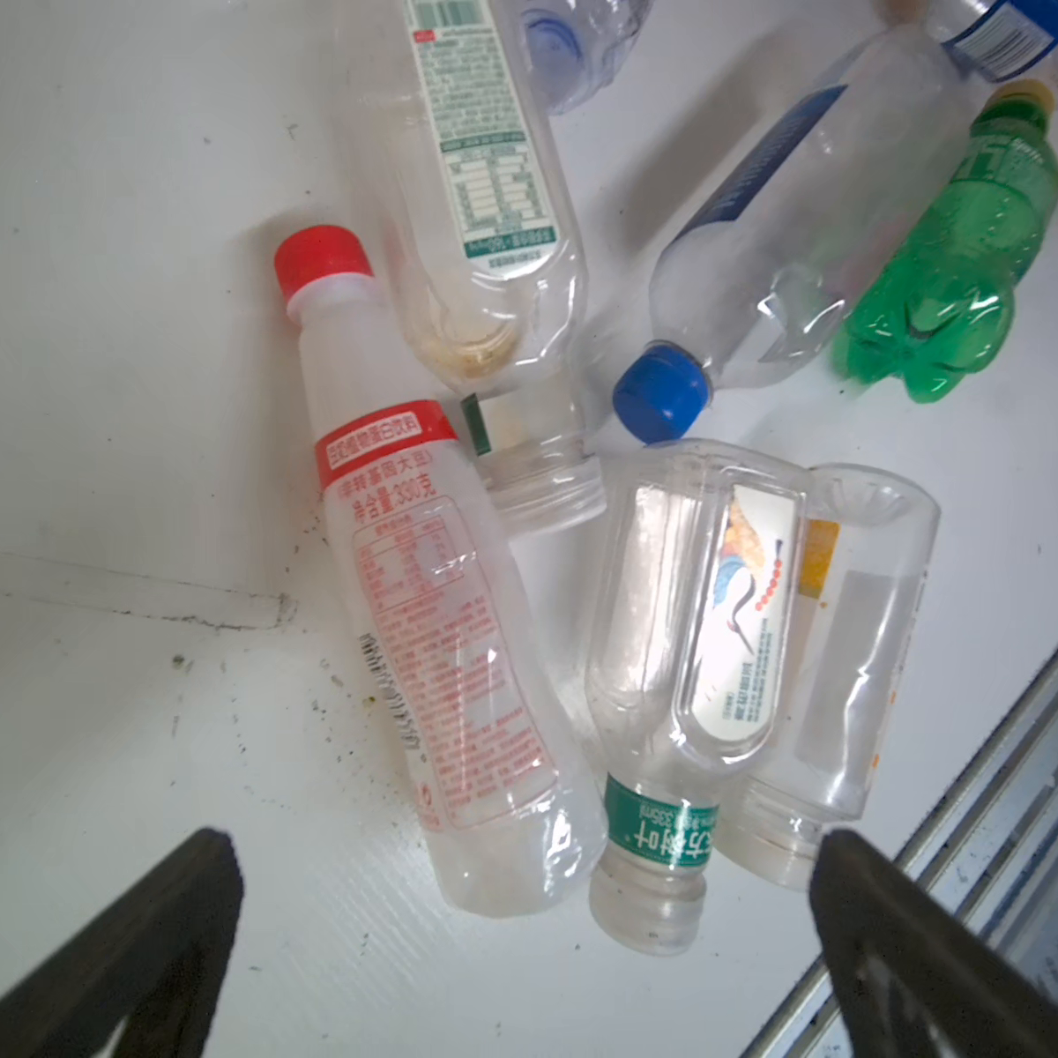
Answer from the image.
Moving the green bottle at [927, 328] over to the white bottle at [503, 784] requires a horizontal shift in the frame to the left.
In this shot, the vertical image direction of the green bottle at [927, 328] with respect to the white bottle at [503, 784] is up.
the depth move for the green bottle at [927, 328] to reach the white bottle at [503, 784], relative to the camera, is closer
